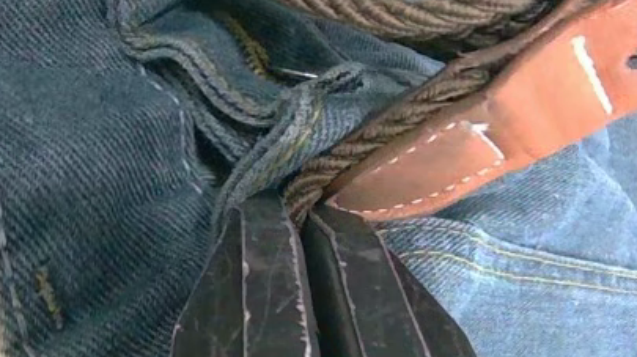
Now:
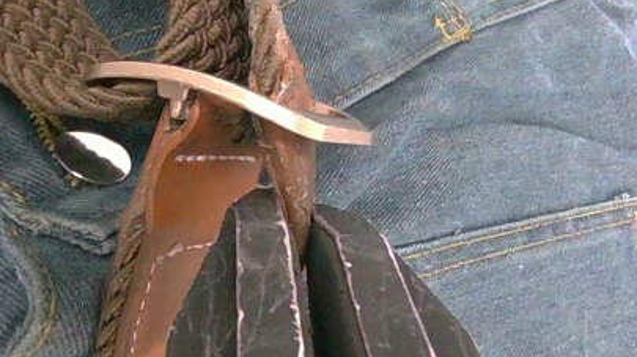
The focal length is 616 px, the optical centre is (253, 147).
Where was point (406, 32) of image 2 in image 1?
hidden
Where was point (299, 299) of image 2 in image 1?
on the gripper
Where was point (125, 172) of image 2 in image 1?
hidden
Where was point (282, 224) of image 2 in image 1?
on the gripper
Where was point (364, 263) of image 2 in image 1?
on the gripper
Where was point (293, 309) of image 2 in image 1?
on the gripper
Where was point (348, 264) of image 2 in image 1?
on the gripper
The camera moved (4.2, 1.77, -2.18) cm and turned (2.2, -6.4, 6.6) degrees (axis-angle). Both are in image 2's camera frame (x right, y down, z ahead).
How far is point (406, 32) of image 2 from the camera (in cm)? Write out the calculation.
Match in image 1: hidden, so can't triangulate
Depth by eye ~ 20.7 cm
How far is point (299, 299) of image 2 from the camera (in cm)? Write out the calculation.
Match in image 1: it moves with the camera, so can't triangulate
Depth by eye ~ 6.8 cm
